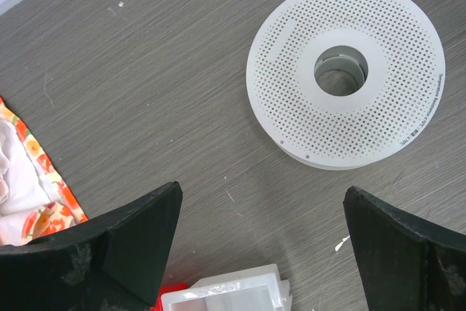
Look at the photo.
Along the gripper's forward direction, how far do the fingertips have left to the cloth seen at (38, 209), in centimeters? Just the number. 11.0
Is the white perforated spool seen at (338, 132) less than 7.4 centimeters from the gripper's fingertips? No
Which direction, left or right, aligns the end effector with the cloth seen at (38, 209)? left
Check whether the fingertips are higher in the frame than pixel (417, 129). No
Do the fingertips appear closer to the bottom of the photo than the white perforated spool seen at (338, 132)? Yes
